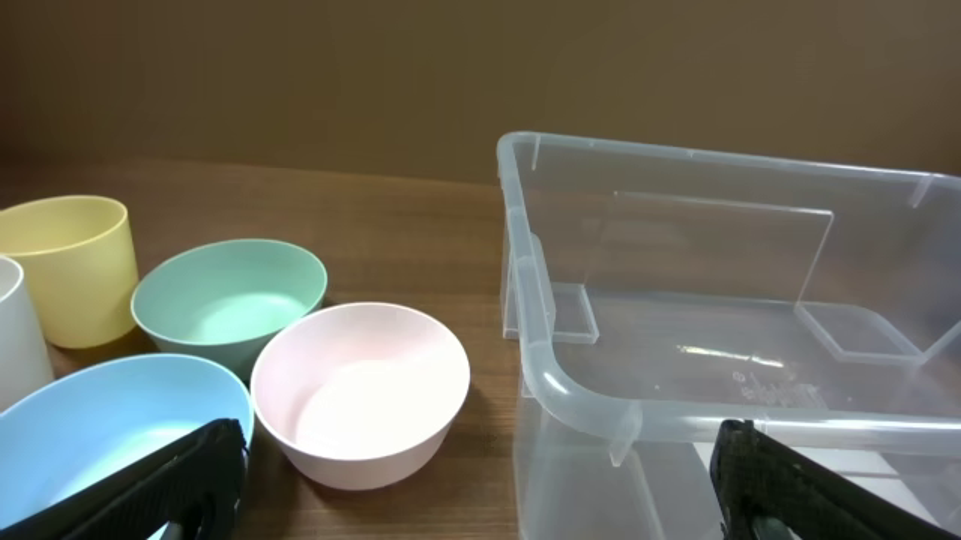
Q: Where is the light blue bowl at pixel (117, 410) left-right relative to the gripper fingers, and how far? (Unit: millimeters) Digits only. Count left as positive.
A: 197
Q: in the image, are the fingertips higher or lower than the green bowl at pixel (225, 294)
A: lower
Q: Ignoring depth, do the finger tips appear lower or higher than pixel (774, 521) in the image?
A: higher
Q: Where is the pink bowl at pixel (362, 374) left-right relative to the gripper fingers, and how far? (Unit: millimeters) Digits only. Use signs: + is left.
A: 78
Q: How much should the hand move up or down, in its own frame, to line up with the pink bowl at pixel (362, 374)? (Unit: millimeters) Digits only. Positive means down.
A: 131
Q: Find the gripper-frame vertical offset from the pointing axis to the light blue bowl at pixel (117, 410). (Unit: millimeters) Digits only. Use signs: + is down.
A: 111
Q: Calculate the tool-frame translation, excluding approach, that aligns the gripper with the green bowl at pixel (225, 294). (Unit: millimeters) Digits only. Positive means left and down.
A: (196, 108)
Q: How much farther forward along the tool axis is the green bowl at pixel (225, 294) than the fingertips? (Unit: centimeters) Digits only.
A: 25.4
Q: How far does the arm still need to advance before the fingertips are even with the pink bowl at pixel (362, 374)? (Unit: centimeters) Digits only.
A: 18.9
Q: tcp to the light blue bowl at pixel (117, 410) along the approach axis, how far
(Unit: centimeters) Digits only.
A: 13.0
